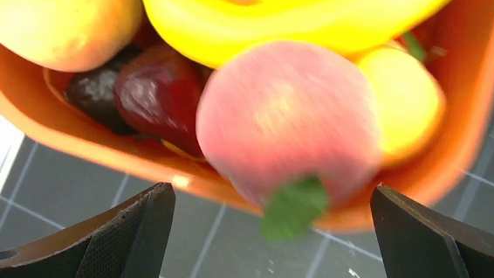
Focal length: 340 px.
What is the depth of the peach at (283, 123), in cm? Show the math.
Actual span ≈ 6.8 cm
Opposite edges: (196, 125), (375, 121)
Apparent span = sqrt((375 - 196)^2 + (125 - 121)^2) = 179 px
Distance from the camera = focal length * actual span / apparent span = 340 * 6.8 / 179 = 12.9 cm
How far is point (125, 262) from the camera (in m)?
0.10
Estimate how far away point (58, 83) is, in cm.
20.5
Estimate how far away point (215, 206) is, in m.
0.34
